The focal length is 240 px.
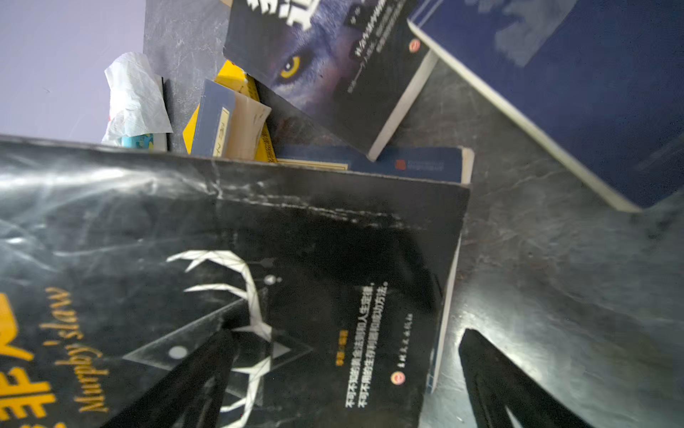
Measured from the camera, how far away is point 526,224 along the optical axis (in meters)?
0.118

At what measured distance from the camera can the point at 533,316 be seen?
0.116m

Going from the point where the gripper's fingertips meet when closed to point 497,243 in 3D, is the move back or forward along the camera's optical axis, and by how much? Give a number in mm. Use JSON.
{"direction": "forward", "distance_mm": 30}

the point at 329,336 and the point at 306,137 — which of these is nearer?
the point at 329,336

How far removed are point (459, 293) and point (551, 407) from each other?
7.7cm

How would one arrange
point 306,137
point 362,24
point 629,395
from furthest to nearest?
point 306,137
point 362,24
point 629,395

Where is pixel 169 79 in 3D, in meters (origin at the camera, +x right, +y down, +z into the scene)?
(-0.303, -0.205, 0.413)

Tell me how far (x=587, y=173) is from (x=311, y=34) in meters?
0.184

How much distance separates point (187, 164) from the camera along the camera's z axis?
7.2cm

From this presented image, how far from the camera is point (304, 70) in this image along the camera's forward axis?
0.183 metres

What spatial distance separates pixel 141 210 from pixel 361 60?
0.142 meters

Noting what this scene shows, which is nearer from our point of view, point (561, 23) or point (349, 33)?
point (561, 23)

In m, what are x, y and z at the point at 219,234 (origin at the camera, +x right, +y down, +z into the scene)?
(-0.041, 0.008, 0.077)

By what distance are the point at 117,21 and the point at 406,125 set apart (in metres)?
0.679

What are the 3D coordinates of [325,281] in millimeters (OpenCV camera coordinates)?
(-7, 25, 85)

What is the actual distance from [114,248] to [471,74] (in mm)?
158

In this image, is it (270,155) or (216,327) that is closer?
(216,327)

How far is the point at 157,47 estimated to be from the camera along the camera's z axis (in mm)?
453

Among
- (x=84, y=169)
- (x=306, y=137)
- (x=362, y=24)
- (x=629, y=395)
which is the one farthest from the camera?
(x=306, y=137)

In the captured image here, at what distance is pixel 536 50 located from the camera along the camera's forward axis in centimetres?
10.4

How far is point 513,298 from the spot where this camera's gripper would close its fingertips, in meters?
0.090

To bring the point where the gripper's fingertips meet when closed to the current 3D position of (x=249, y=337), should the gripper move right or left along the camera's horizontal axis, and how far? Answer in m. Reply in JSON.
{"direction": "left", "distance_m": 0.035}

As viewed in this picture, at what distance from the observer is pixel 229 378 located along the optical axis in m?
0.094

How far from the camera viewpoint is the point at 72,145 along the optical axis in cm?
6.9

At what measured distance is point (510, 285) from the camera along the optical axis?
12.1cm

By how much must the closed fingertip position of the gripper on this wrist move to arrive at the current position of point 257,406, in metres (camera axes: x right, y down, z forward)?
(-0.035, 0.027, 0.004)

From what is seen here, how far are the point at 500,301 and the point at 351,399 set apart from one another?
0.086m
